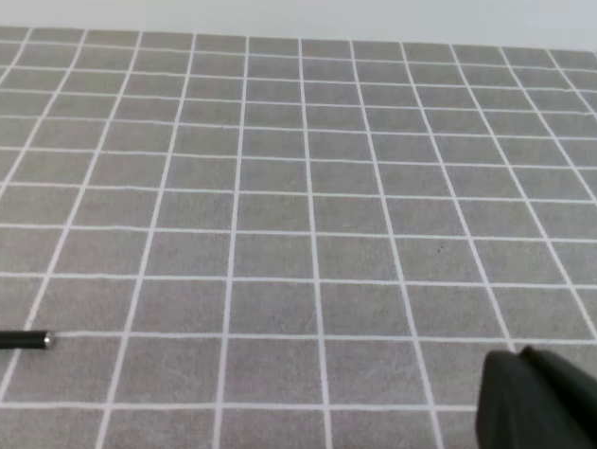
Range to the surface at (x=274, y=26) (centimeters)?
56.3
In terms of distance to the camera, which is greater: the surface at (x=560, y=45) or the surface at (x=177, y=320)?
surface at (x=560, y=45)
Judging from the image, how far is the surface at (x=560, y=45) from the surface at (x=274, y=26) (centimeters)?
29.7
Estimate the camera's range to the surface at (x=303, y=94). In centimeters, please.
48.8
What is the true 3D distance from the surface at (x=303, y=94) to the surface at (x=109, y=22) (centimeters)?
20.1
